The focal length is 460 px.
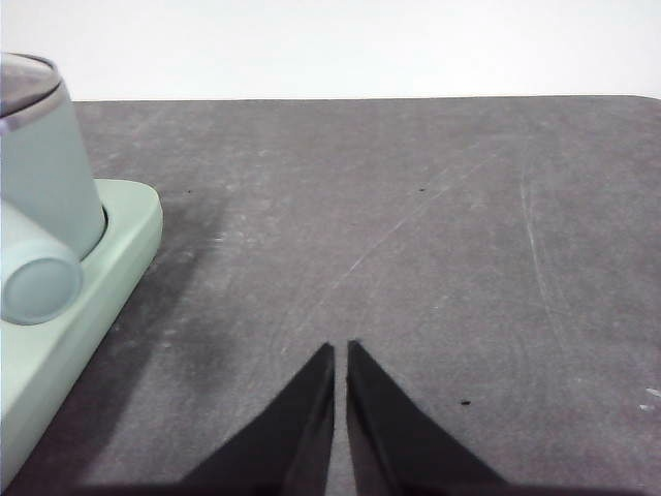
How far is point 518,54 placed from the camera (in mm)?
630

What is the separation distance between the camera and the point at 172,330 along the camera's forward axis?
11.70 inches

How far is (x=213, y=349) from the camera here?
0.284 metres

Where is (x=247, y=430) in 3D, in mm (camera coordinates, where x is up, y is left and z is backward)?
(-31, 16, -80)

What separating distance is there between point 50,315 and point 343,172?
349 millimetres

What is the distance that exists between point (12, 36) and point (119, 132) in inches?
10.16

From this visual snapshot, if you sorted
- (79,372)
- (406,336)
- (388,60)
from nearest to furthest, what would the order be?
1. (79,372)
2. (406,336)
3. (388,60)

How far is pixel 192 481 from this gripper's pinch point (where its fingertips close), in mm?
60

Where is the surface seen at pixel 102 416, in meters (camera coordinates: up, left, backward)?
(-0.089, 0.124, -0.245)

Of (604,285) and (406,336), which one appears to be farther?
(604,285)

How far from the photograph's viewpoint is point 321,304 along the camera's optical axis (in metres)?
0.315

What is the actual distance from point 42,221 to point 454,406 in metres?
0.233

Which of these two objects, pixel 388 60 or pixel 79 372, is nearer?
pixel 79 372

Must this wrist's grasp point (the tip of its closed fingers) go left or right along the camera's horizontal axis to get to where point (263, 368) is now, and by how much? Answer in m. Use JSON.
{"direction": "left", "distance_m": 0.045}

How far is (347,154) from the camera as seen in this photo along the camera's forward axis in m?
0.520

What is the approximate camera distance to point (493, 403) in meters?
0.249

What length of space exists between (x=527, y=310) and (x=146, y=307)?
0.833 ft

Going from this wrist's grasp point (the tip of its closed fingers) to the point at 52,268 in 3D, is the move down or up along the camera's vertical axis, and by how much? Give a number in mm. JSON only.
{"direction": "up", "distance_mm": 22}

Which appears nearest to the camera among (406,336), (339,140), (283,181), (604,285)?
(406,336)

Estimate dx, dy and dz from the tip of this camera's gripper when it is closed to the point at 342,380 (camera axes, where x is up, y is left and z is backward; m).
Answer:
(-0.046, -0.001, -0.140)

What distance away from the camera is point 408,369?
0.883 feet

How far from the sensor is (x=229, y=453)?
0.074 metres

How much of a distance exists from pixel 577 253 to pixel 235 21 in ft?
1.734

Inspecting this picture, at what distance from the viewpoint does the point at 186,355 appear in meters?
0.280

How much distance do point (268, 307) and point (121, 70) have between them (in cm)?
54.5

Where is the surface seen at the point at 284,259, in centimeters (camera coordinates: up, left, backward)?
(-1.0, 4.2, -35.8)

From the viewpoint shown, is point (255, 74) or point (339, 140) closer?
point (339, 140)
